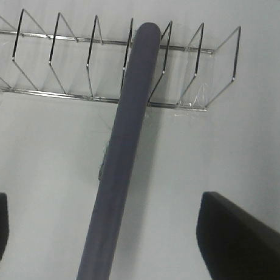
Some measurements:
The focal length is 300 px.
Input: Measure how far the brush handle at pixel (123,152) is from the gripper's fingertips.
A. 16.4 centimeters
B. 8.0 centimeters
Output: A
